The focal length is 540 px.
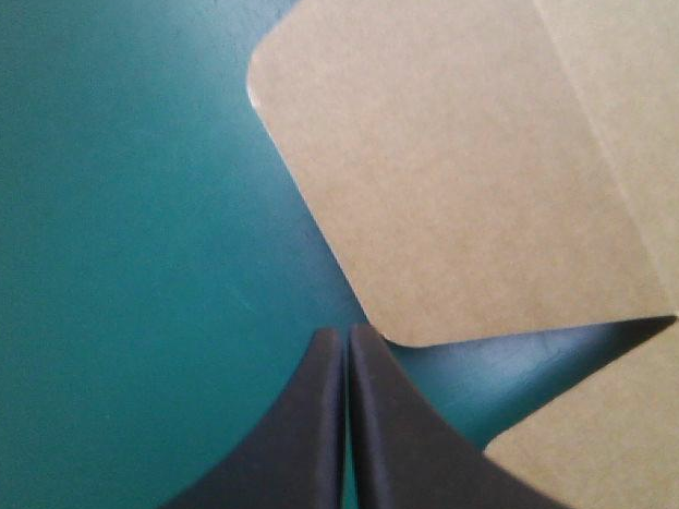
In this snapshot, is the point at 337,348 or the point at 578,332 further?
the point at 578,332

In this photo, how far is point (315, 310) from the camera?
23.8 centimetres

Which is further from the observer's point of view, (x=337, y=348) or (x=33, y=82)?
(x=33, y=82)

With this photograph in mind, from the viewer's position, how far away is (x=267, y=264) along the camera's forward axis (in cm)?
24.3

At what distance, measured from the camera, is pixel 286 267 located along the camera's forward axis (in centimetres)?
24.2

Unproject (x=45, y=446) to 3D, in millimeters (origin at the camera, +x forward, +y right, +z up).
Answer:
(243, -128, -84)

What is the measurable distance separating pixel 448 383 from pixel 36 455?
181 millimetres

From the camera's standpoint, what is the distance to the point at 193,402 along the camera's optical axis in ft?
0.782

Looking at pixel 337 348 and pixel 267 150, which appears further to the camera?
pixel 267 150

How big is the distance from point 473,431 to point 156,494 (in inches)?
5.30

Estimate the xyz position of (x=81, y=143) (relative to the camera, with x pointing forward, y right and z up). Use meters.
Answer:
(0.263, -0.126, 0.055)

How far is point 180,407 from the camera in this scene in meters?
0.239

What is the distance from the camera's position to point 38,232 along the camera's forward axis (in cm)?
25.9

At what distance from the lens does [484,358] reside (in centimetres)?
22.7

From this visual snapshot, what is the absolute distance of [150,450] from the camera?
0.778 feet

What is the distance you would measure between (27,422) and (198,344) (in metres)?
0.083

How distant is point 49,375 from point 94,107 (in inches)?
5.05

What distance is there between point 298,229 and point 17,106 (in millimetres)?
158

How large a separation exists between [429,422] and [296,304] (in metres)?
0.162

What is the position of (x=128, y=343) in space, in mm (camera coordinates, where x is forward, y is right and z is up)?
(246, -95, -40)

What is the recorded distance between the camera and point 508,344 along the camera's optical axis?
0.743 feet
